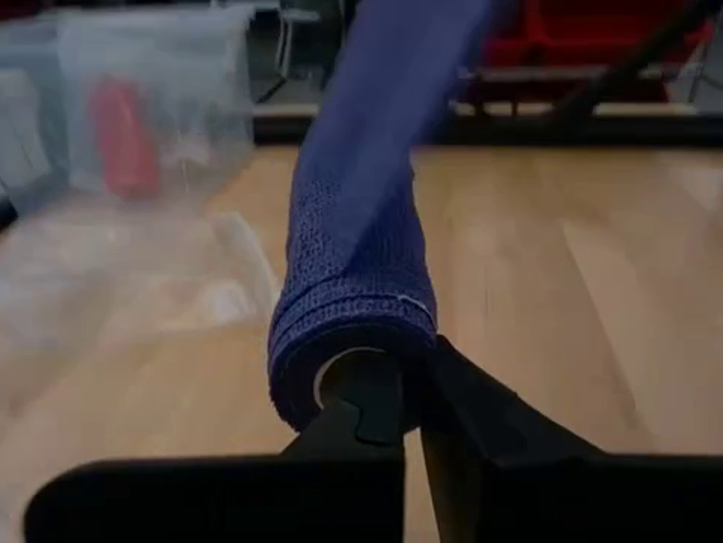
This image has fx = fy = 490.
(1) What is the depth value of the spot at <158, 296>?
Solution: Around 32.5 centimeters.
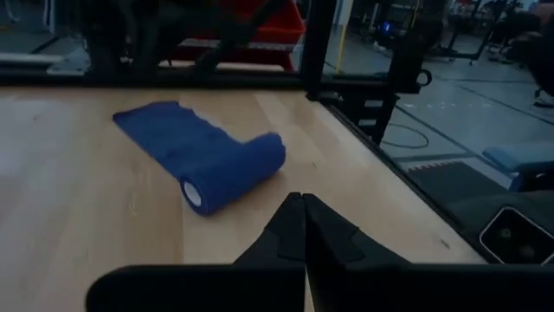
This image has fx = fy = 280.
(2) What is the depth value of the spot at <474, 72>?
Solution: Around 481.0 centimeters.
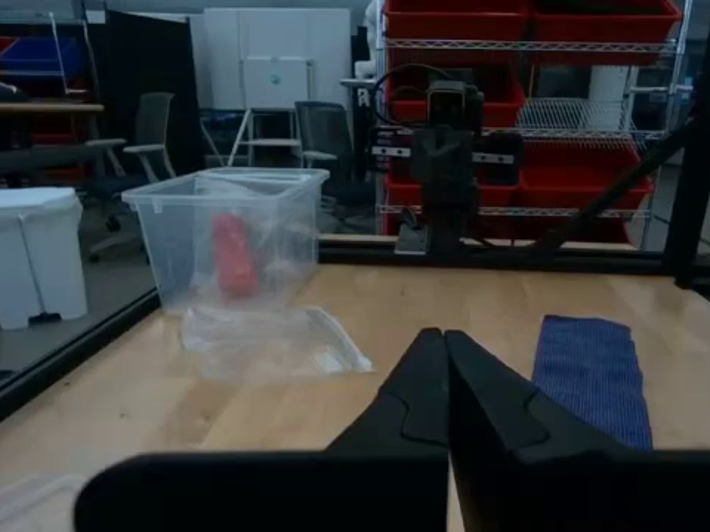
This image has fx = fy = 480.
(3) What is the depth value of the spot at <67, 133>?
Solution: Around 374.8 centimeters.
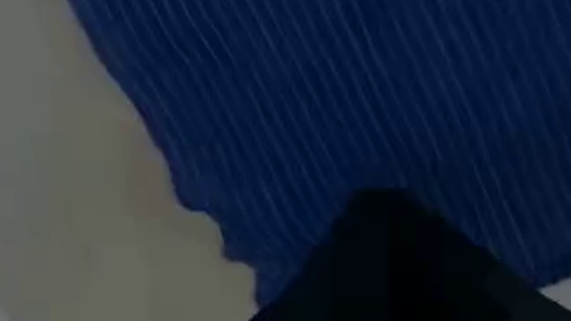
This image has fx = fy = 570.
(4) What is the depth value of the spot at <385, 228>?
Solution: Around 8.6 centimeters.
